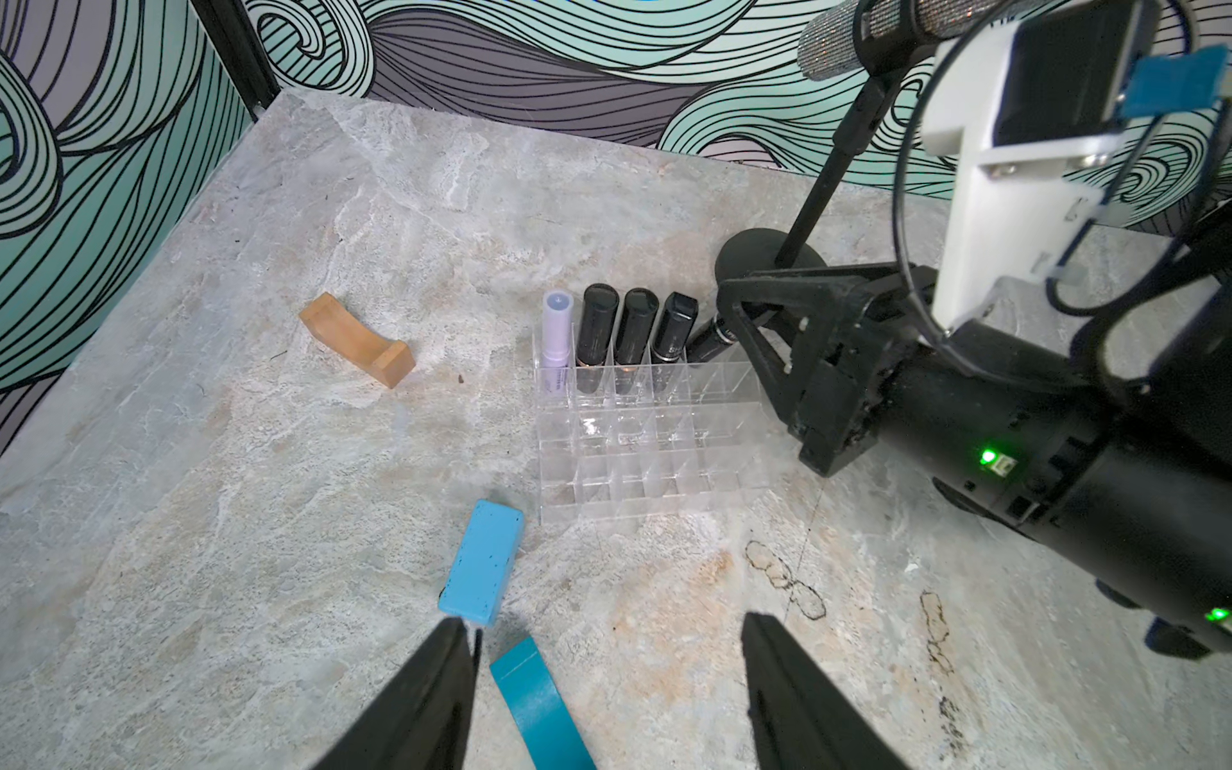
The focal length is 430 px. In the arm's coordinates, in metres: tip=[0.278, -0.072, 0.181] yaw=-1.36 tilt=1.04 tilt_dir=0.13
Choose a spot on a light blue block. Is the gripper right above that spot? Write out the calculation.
Light blue block: pixel (472, 595)
Going straight down, the gripper lands at: (563, 666)
Gap right in the picture ≈ -0.050 m
Gap up in the picture ≈ 0.029 m
Picture right, in the arm's axes = (cos(yaw), sin(yaw)) = (cos(-1.36), sin(-1.36)) = (0.209, -0.978)
Picture up, in the arm's axes = (-sin(yaw), cos(yaw)) = (0.978, 0.209)
Move = gap right × picture right + gap up × picture up = -0.050 × (0.209, -0.978) + 0.029 × (0.978, 0.209) = (0.018, 0.055) m
Target = tip + move = (0.278, -0.072) + (0.018, 0.055) = (0.296, -0.017) m
Distance to move = √(0.018² + 0.055²) = 0.058 m
Lined up (within 0.02 m)? 0.058 ≥ 0.02, so no
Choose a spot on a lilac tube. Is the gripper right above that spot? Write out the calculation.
Lilac tube: pixel (562, 335)
Going straight down, the gripper lands at: (563, 666)
Gap right in the picture ≈ -0.014 m
Gap up in the picture ≈ 0.161 m
Picture right, in the arm's axes = (cos(yaw), sin(yaw)) = (cos(-1.36), sin(-1.36)) = (0.209, -0.978)
Picture up, in the arm's axes = (-sin(yaw), cos(yaw)) = (0.978, 0.209)
Move = gap right × picture right + gap up × picture up = -0.014 × (0.209, -0.978) + 0.161 × (0.978, 0.209) = (0.155, 0.047) m
Target = tip + move = (0.278, -0.072) + (0.155, 0.047) = (0.433, -0.025) m
Distance to move = √(0.155² + 0.047²) = 0.162 m
Lined up (within 0.02 m)? 0.162 ≥ 0.02, so no
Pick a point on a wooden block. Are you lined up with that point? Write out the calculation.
Wooden block: pixel (382, 357)
Going straight down, the gripper lands at: (563, 666)
Gap right in the picture ≈ -0.133 m
Gap up in the picture ≈ 0.167 m
Picture right, in the arm's axes = (cos(yaw), sin(yaw)) = (cos(-1.36), sin(-1.36)) = (0.209, -0.978)
Picture up, in the arm's axes = (-sin(yaw), cos(yaw)) = (0.978, 0.209)
Move = gap right × picture right + gap up × picture up = -0.133 × (0.209, -0.978) + 0.167 × (0.978, 0.209) = (0.136, 0.165) m
Target = tip + move = (0.278, -0.072) + (0.136, 0.165) = (0.414, 0.093) m
Distance to move = √(0.136² + 0.165²) = 0.214 m
Lined up (within 0.02 m)? 0.214 ≥ 0.02, so no
